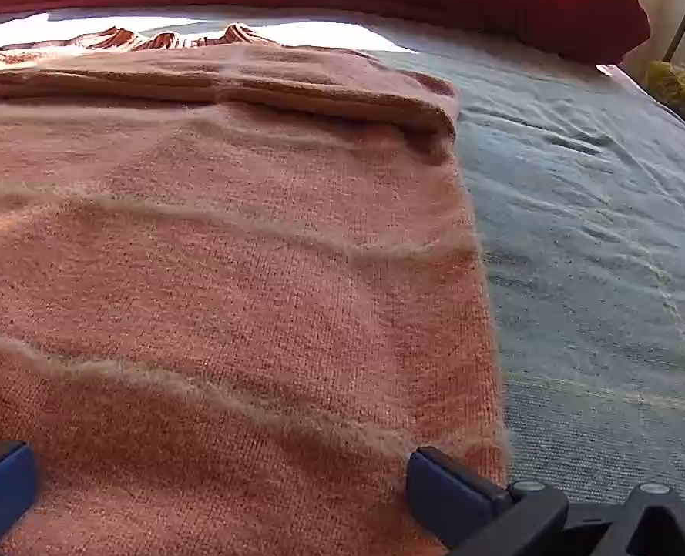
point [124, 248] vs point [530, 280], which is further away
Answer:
Looks like point [530, 280].
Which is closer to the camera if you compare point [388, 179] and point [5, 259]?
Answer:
Point [5, 259] is in front.
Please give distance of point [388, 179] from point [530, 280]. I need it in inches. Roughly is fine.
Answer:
~3 inches
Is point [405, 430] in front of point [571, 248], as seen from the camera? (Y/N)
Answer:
Y
